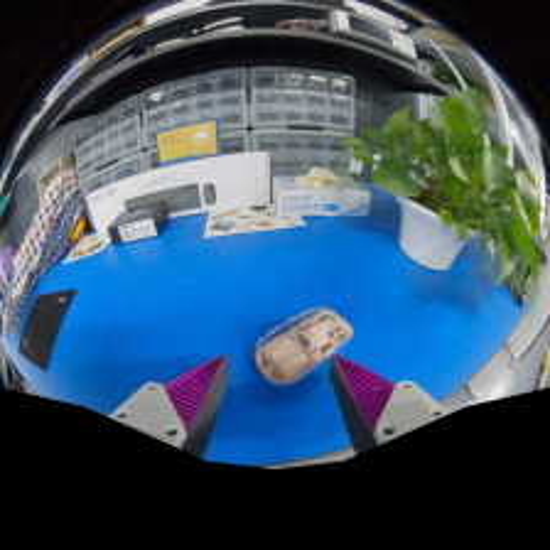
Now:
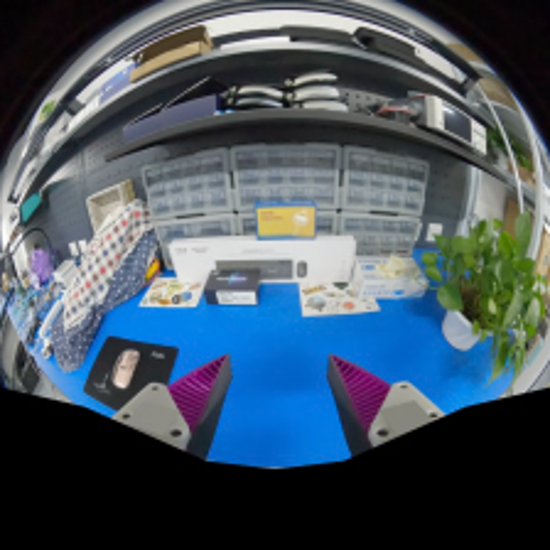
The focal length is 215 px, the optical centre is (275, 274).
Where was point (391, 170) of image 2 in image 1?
[307, 84]
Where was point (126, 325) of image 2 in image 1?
[50, 282]
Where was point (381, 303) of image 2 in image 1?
[309, 220]
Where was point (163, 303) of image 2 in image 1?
[80, 255]
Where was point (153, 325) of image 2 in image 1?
[67, 275]
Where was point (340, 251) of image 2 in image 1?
[250, 167]
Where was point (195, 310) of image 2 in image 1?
[102, 253]
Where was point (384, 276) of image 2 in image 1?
[306, 185]
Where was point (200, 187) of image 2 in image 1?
[116, 135]
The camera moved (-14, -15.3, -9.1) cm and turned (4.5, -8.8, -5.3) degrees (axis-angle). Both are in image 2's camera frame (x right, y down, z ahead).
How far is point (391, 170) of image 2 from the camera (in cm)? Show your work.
Match in image 1: (307, 84)
Lens distortion: too large to triangulate
Estimated depth ≈ 48.6 cm
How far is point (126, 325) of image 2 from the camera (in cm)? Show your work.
Match in image 1: (50, 282)
Lens distortion: too large to triangulate
Estimated depth ≈ 50.5 cm
